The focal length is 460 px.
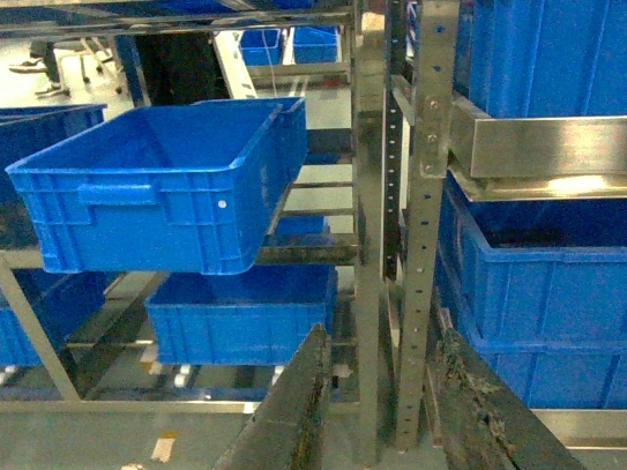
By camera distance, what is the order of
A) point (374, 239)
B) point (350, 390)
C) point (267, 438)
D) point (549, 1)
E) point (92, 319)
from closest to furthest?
point (267, 438), point (549, 1), point (374, 239), point (350, 390), point (92, 319)

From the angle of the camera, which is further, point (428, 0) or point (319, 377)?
point (428, 0)

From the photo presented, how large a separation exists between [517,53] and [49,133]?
1104mm

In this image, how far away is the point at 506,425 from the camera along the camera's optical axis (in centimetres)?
6.9

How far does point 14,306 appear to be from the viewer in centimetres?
88.7

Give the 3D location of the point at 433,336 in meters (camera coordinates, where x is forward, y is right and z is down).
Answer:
(1.065, 0.280, 0.236)

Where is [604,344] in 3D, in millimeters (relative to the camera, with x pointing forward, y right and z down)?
(758, 489, 185)

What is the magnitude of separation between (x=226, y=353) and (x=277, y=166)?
0.473 m

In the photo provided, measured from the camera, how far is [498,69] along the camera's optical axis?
0.524 metres

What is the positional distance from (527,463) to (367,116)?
0.625 metres

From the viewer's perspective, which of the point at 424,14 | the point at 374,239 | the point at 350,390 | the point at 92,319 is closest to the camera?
the point at 424,14

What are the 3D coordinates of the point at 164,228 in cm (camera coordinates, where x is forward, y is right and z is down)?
(64.6, -20.5, -0.9)

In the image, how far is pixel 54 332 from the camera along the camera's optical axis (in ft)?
3.160

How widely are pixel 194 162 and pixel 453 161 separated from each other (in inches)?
22.91

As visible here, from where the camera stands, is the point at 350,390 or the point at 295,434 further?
the point at 350,390

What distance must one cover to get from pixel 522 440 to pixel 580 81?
0.546 m

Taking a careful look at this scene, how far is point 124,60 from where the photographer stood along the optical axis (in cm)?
132.0

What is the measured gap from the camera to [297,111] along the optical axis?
1101mm

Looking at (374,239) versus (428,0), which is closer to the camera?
(428,0)

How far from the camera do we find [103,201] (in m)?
0.616

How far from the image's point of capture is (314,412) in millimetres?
78

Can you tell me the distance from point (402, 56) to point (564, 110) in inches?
30.87

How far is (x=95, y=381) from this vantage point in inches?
43.58
